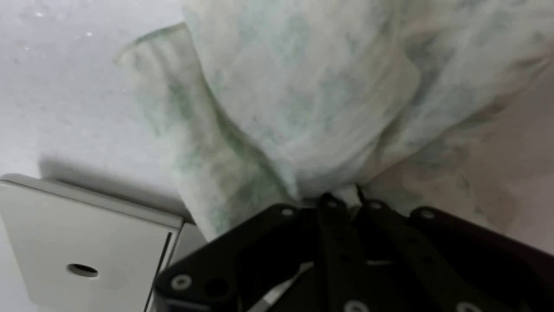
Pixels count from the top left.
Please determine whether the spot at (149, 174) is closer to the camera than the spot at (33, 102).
No
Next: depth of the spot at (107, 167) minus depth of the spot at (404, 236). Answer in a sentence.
Subtracting the depth of the spot at (404, 236) from that of the spot at (107, 167) gives 8 cm.
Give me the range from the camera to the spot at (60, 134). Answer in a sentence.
The spot at (60, 134) sits 17 cm from the camera.
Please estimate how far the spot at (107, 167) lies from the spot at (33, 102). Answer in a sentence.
The spot at (107, 167) and the spot at (33, 102) sit about 5 cm from each other.
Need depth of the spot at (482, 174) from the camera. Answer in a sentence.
The spot at (482, 174) is at a depth of 18 cm.
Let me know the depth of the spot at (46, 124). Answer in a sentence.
From the lens, the spot at (46, 124) is about 16 cm away.
